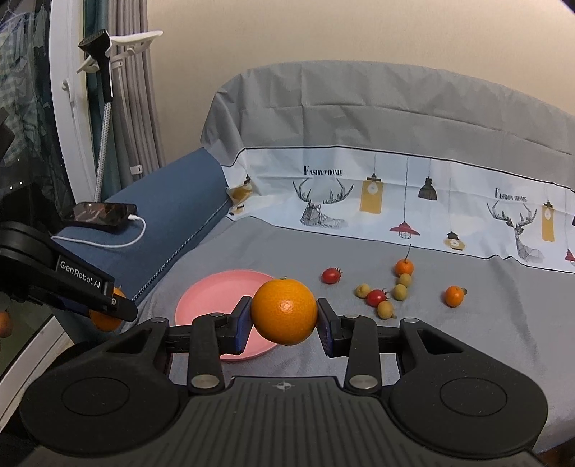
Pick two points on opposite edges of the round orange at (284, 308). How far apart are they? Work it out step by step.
True size ≈ 3.3 cm
Edge pixels: (284, 278), (284, 345)
Apparent size = 345 − 278 = 67 px
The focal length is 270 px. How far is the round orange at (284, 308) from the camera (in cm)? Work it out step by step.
Distance = focal length × true size ÷ apparent size = 270 × 3.3 ÷ 67 = 13.3 cm
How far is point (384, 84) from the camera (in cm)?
63.0
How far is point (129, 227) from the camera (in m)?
0.415
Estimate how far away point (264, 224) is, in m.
0.687
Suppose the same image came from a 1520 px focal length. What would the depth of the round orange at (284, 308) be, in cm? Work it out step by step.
Distance = focal length × true size ÷ apparent size = 1520 × 3.3 ÷ 67 = 74.9 cm
